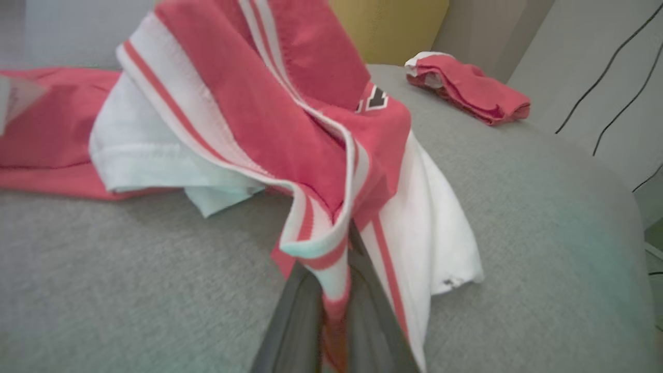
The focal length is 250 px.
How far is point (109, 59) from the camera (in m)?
0.336
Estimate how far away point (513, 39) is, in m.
0.674
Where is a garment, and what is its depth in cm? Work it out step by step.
Location: (473, 91)
Endpoints: (411, 58), (524, 118)
Span in the image = √((524 − 411)² + (118 − 58)²) = 128 px
Physical span ≈ 18.1 cm
Distance = focal length × physical span ÷ span in the image = 250 × 18.1 ÷ 128 = 35.4 cm
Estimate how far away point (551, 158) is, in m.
0.300
